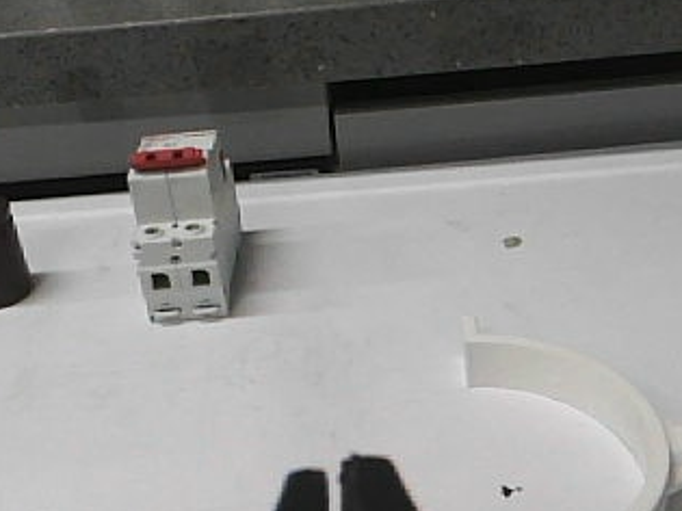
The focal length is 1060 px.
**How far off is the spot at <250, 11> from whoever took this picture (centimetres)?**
53.5 centimetres

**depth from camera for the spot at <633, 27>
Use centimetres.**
52.8 centimetres

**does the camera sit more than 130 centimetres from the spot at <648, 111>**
no

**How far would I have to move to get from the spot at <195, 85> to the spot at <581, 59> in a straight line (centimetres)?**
19.7 centimetres

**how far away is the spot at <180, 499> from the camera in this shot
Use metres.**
0.376 metres

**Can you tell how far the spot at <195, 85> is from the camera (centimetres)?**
55.2 centimetres

